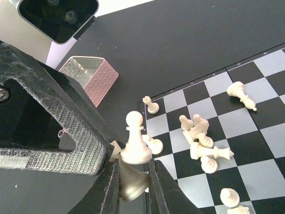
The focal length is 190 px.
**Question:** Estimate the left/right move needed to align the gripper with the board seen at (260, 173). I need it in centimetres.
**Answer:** 11.9 cm to the right

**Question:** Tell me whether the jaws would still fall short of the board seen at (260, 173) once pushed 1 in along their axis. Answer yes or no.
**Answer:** yes

